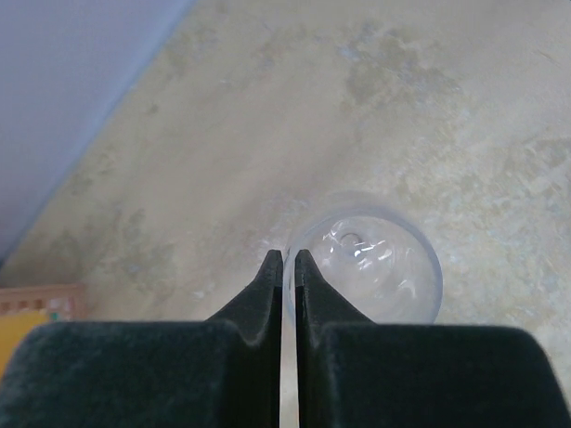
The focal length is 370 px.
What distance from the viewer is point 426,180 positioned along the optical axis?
348 mm

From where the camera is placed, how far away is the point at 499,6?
0.334 metres

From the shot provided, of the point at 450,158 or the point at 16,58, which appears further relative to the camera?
the point at 16,58

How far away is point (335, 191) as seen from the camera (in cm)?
39.5

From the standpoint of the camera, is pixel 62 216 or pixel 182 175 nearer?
pixel 182 175

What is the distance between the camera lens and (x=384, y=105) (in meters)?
0.378

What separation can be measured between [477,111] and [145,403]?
0.374 m

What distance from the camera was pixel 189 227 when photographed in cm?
49.3

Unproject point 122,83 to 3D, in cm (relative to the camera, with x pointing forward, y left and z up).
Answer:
(59.8, 26.6, 21.3)

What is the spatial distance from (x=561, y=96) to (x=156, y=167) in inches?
19.09

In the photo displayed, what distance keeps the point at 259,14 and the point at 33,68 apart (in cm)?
32.9

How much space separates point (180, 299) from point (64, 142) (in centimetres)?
36.8

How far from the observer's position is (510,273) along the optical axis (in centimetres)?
30.6

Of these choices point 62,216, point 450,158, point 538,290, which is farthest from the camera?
point 62,216

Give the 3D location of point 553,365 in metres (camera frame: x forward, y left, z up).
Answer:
(0.283, -0.216, -0.122)

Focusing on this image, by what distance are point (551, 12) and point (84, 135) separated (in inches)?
26.17

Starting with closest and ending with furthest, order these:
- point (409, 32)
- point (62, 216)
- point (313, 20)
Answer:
point (409, 32), point (313, 20), point (62, 216)

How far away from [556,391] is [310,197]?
380 mm

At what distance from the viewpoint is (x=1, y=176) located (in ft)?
2.030

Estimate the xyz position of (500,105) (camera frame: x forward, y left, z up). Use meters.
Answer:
(0.324, -0.195, 0.098)

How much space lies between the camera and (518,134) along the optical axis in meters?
0.315

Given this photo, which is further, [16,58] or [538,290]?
[16,58]

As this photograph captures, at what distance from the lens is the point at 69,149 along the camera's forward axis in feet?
2.111
